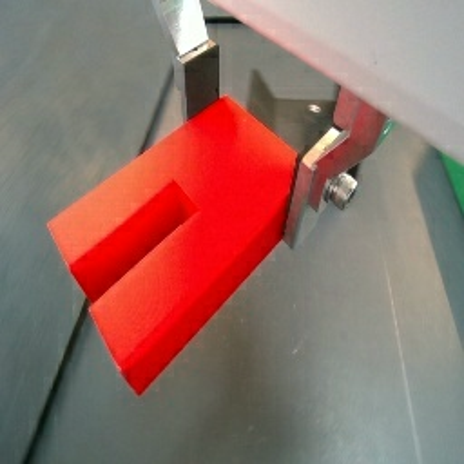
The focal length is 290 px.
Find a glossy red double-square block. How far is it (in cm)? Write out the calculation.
Location: (158, 247)
Endpoints: (91, 311), (269, 133)
Size in the image = √((269 - 91)² + (311 - 133)²) = 252 px
True size ≈ 10.7 cm
Depth = focal length × true size / size in the image = 290 × 10.7 / 252 = 12.3 cm
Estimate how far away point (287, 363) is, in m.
0.209
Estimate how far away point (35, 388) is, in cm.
19.6
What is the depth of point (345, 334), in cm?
21.6
